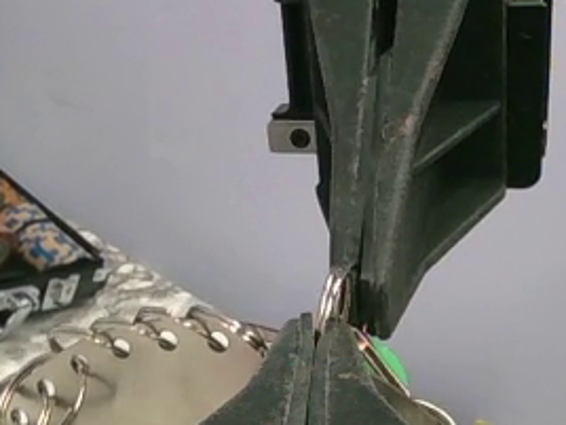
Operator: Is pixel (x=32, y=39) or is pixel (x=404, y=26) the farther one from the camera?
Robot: pixel (x=32, y=39)
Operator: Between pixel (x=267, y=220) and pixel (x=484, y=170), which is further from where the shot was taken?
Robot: pixel (x=267, y=220)
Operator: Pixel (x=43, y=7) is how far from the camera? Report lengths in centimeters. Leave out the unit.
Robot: 78.2
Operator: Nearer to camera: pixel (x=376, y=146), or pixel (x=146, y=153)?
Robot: pixel (x=376, y=146)
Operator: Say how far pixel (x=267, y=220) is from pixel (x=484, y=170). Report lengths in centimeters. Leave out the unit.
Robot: 55.3
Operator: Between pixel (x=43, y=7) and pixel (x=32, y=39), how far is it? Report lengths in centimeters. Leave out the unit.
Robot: 3.2
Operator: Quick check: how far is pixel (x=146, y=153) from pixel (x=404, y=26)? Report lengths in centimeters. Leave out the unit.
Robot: 62.7
